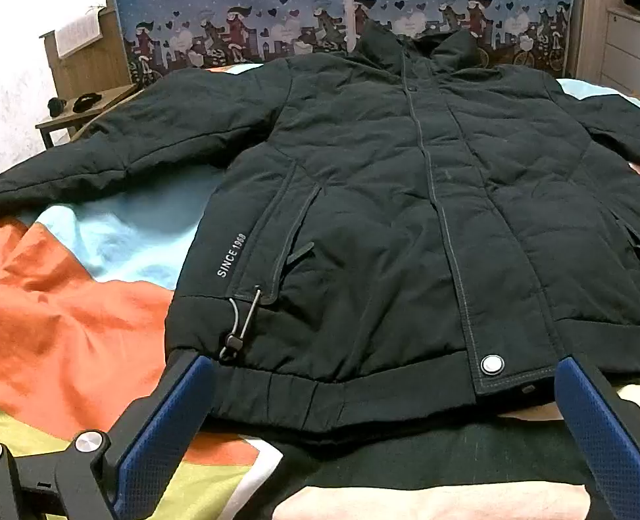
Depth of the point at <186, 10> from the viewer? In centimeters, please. 103.6 centimeters
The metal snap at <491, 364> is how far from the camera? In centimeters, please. 22.1 centimeters
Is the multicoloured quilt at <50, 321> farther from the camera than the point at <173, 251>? no
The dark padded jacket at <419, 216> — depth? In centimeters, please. 36.0 centimeters
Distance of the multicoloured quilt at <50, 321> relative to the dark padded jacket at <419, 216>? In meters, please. 0.354 meters
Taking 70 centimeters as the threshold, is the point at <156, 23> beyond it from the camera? yes
